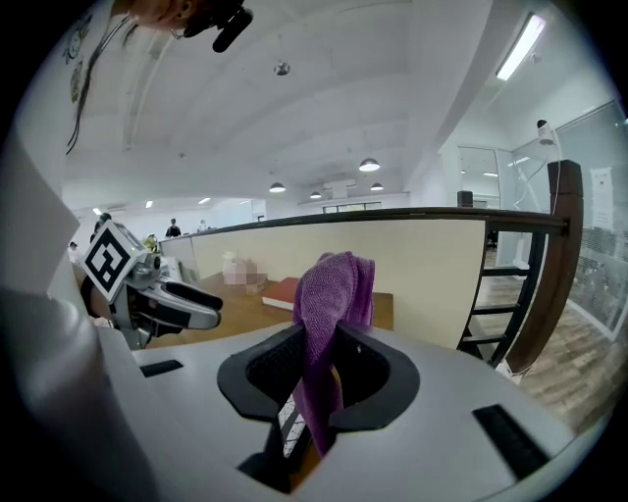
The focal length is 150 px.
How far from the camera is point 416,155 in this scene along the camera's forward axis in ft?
9.601

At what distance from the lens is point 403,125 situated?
274.5cm

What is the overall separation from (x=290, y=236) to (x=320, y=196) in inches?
242.29

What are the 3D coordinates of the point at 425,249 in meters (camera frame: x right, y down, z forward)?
(0.317, 0.001, 0.395)

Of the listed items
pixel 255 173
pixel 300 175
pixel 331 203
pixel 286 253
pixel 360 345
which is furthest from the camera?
pixel 331 203

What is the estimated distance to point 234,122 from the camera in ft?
8.060

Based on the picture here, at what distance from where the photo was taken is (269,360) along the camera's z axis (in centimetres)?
6.2

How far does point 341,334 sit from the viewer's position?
87mm

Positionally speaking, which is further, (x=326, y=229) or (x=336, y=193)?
(x=336, y=193)

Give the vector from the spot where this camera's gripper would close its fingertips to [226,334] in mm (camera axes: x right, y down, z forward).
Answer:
(-249, 178, 219)

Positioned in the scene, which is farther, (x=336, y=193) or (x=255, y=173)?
(x=336, y=193)

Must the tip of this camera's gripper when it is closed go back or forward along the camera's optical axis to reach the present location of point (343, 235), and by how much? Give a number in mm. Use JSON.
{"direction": "forward", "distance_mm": 389}

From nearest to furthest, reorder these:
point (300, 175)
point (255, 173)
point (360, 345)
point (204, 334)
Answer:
point (360, 345) < point (204, 334) < point (255, 173) < point (300, 175)

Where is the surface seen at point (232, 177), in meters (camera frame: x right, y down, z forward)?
(-2.855, -2.296, 4.051)

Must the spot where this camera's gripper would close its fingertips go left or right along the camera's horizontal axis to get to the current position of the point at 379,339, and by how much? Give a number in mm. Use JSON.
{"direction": "right", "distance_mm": 40}

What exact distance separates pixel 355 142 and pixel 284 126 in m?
2.040

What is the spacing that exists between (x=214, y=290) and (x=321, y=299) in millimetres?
723

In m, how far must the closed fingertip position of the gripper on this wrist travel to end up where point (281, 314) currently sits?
0.365

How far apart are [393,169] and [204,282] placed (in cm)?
614.7

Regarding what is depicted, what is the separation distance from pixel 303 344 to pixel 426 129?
3.664 meters

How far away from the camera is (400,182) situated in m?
5.035

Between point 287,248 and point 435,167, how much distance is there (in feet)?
11.564

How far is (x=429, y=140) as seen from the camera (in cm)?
211.0

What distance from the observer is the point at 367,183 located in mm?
5500

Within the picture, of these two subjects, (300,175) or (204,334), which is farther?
(300,175)

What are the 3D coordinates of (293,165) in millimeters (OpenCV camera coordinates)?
(-976, -3030, 4844)

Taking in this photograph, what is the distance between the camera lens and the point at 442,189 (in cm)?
240.7
